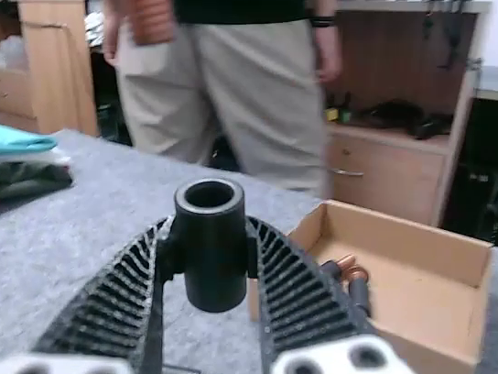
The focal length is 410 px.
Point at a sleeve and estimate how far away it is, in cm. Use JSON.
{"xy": [209, 244], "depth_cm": 11.6}
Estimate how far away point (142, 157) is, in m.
0.603
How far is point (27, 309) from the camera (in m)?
0.318
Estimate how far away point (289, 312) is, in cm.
9.3
